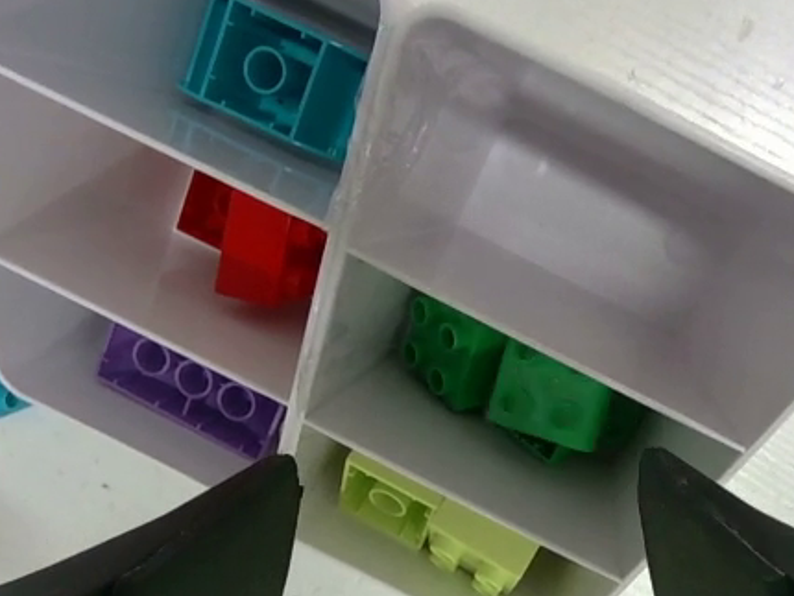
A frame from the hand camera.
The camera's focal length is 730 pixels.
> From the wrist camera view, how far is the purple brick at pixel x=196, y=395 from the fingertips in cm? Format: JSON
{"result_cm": 12.9}
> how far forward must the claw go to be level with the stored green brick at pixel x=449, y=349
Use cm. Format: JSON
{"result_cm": 6.7}
